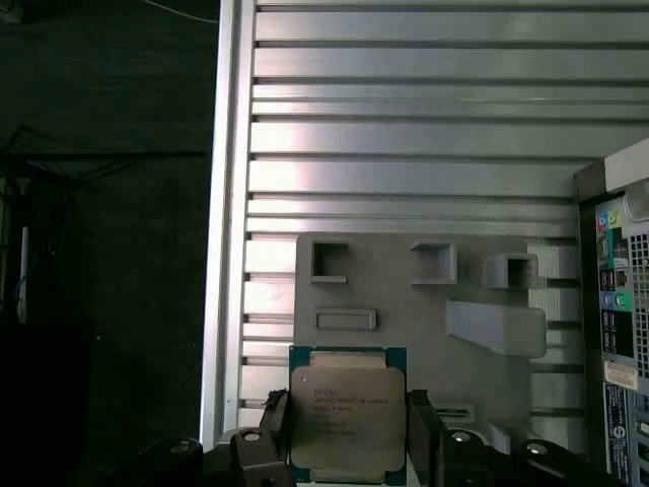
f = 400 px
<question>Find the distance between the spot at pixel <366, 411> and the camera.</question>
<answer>15.0 cm</answer>
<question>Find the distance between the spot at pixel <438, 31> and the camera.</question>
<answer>40.7 cm</answer>
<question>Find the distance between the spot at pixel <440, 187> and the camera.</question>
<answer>39.2 cm</answer>
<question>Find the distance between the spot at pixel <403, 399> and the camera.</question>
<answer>15.1 cm</answer>
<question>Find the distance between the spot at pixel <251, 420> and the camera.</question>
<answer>37.6 cm</answer>
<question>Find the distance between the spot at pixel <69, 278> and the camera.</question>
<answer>124.5 cm</answer>
